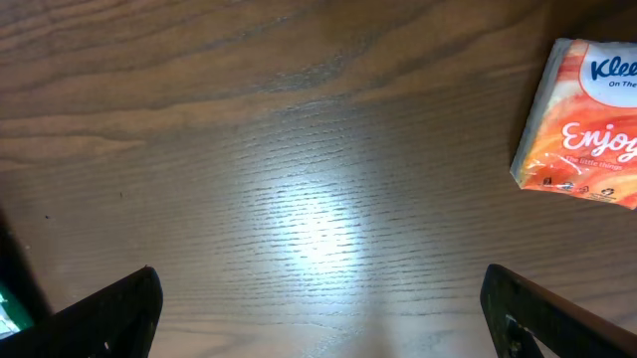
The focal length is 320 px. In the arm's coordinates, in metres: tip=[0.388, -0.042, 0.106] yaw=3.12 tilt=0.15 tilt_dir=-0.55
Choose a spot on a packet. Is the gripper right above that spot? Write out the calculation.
Packet: at (575, 157)
Where the gripper would land: (341, 169)
Offset right in the image: about 0.108 m
Offset up in the image: about 0.024 m
Image right, in the arm's axes = (cos(yaw), sin(yaw)) = (cos(3.12), sin(3.12)) = (-1.000, 0.022)
Image up, in the arm's axes = (-sin(yaw), cos(yaw)) = (-0.022, -1.000)
Move = offset right * image right + offset up * image up = 0.108 * (-1.000, 0.022) + 0.024 * (-0.022, -1.000) = (-0.109, -0.022) m
New position = tip + move = (0.388, -0.042) + (-0.109, -0.022) = (0.279, -0.064) m
Distance to move = sqrt((-0.109)^2 + (-0.022)^2) = 0.111 m
Lined up (within 0.02 m)? 0.111 >= 0.02, so no
